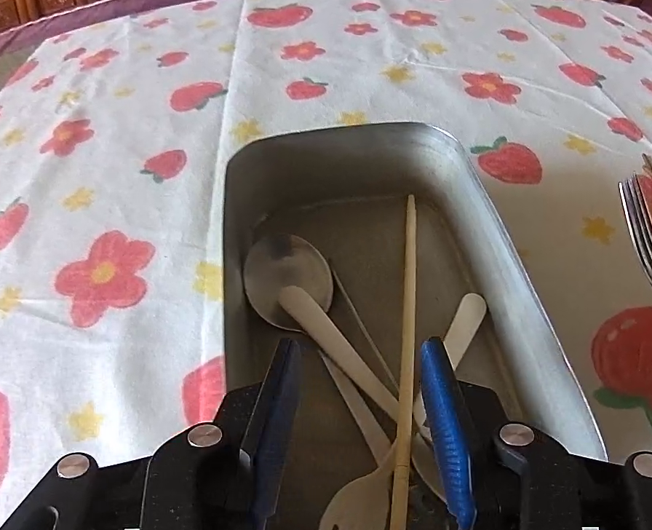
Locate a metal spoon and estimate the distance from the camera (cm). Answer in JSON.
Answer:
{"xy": [288, 279], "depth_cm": 22.0}

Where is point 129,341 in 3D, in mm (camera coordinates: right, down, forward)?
(-105, 41, 220)

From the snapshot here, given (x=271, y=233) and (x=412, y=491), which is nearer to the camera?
(x=412, y=491)

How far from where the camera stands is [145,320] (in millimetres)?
228

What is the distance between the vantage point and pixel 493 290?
0.667ft

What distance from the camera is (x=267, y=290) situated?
0.720ft

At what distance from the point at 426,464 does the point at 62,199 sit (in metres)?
0.301

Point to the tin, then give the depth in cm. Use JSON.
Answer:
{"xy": [538, 312], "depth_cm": 15.9}

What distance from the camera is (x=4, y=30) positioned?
1018mm

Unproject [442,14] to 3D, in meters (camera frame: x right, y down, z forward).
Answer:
(0.136, -0.301, 0.467)

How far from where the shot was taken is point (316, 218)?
0.263 metres

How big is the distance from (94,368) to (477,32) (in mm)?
485

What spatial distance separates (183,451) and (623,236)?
28.1 centimetres

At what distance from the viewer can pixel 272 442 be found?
0.085 metres

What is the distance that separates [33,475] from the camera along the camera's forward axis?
0.172 meters

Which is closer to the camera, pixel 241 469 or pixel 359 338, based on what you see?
pixel 241 469

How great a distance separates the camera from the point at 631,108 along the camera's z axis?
0.339 meters

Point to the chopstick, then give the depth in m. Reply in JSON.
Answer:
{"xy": [404, 363], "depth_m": 0.199}

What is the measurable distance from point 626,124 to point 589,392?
272 millimetres

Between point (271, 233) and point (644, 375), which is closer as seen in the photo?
point (644, 375)

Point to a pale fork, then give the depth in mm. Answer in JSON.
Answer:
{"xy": [356, 516], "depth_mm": 151}
